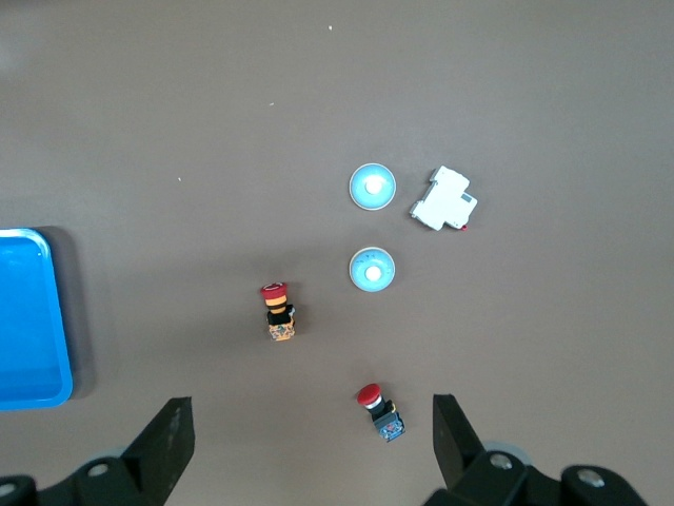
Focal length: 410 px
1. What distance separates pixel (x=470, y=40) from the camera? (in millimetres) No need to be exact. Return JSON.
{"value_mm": 541}
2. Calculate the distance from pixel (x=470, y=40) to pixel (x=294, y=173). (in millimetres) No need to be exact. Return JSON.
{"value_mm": 296}
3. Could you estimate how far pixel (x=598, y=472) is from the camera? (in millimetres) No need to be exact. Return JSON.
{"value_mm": 95}
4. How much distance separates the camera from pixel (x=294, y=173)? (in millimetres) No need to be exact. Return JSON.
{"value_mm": 571}
